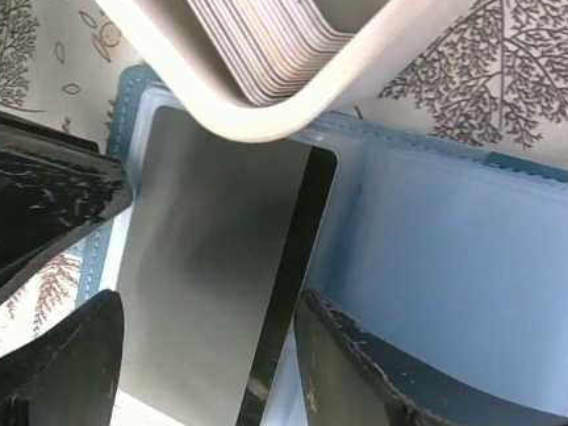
Give the depth of the spot at (399, 182) relative to the camera.
146 mm

Depth-wise, the spot at (193, 347) or the spot at (335, 425): which comes first?
The spot at (335, 425)

Is the spot at (129, 335) nearer than 80 mm to the camera or not? (Y/N)
N

Quick one: depth of the spot at (510, 267)?
138 mm

Compute the depth of the spot at (522, 303) in camera coordinates.
138 mm

From the spot at (399, 182), how far is the spot at (522, 303)?
40 mm

Find the distance between the spot at (563, 354) and the spot at (129, 335).
113 mm

